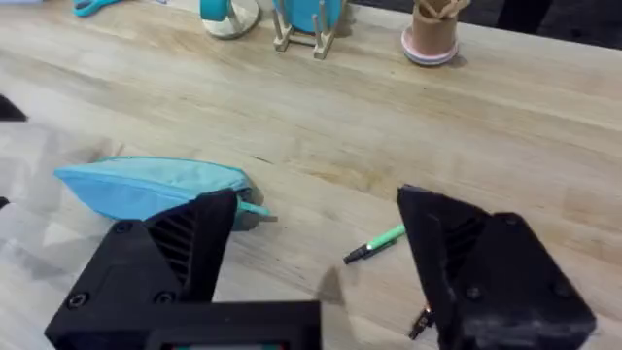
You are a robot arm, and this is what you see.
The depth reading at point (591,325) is 9.6 cm.
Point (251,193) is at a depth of 46.4 cm.
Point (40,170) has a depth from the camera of 52.8 cm.
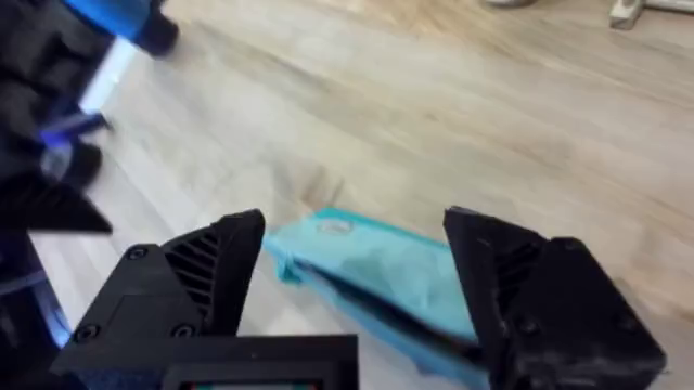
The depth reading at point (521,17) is 37.5 cm.
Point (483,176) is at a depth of 34.7 cm.
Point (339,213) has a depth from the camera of 37.3 cm.
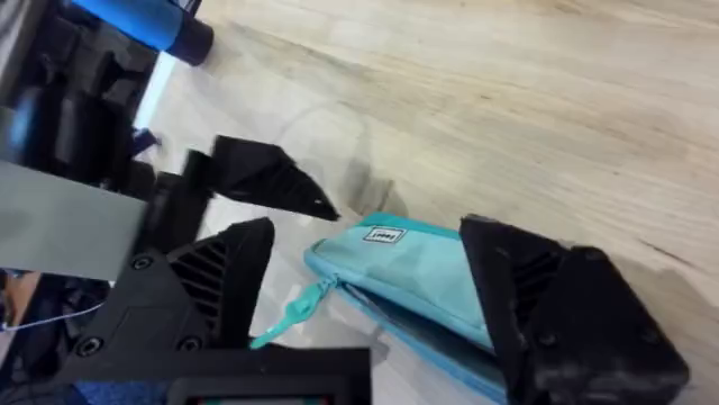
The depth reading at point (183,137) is 67.5 cm.
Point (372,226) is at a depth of 34.6 cm.
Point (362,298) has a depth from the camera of 26.9 cm.
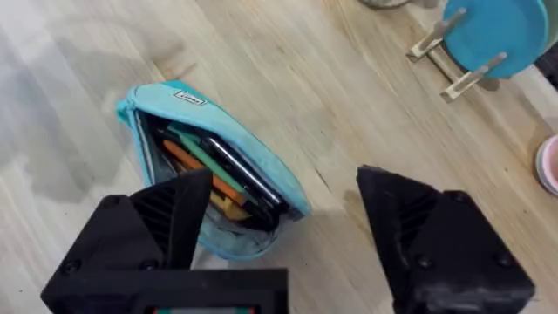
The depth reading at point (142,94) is 34.1 cm.
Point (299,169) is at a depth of 39.2 cm.
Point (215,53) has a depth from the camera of 41.6 cm.
